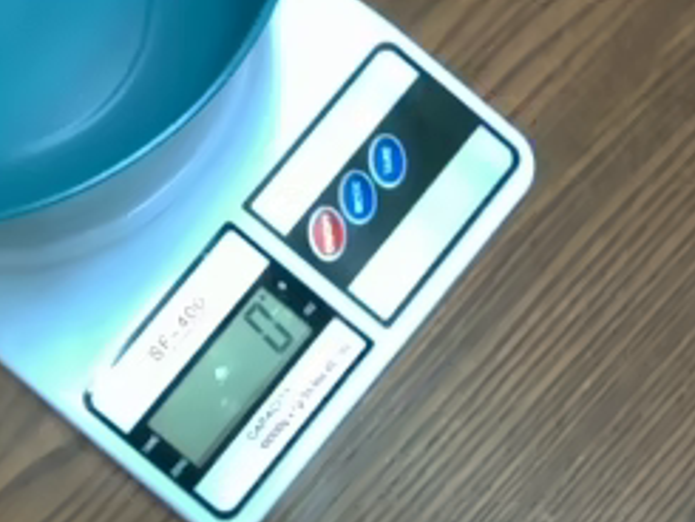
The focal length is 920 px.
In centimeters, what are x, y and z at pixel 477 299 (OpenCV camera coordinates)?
(3.9, 1.2, 29.7)

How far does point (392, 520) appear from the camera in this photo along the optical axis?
27.8 centimetres

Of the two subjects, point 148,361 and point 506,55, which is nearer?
point 148,361

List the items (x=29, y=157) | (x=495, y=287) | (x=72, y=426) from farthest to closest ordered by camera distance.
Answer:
(x=495, y=287) → (x=72, y=426) → (x=29, y=157)

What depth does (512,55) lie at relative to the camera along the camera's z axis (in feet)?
1.040

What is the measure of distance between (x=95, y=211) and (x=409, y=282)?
0.094 metres

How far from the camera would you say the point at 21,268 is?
0.252 meters

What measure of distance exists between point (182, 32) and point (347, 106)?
0.055 m

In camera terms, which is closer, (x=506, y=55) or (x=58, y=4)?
(x=58, y=4)

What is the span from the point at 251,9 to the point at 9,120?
3.25 inches

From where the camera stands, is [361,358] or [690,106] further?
[690,106]

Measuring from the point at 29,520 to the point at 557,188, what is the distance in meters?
0.194

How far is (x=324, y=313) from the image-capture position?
0.889 ft

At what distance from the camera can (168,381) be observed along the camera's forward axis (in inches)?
10.13

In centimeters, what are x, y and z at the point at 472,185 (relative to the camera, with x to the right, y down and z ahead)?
(3.5, -2.2, 28.7)

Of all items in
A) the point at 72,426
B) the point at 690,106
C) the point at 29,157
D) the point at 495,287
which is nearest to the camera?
the point at 29,157

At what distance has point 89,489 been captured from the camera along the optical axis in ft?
0.872

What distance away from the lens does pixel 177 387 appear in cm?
25.8

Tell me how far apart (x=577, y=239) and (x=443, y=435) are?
0.075 meters

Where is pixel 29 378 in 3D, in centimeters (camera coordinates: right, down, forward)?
(-9.0, 3.3, 25.0)

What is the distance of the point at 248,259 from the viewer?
267 mm

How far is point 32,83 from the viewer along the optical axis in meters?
0.253

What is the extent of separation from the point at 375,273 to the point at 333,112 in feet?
0.162
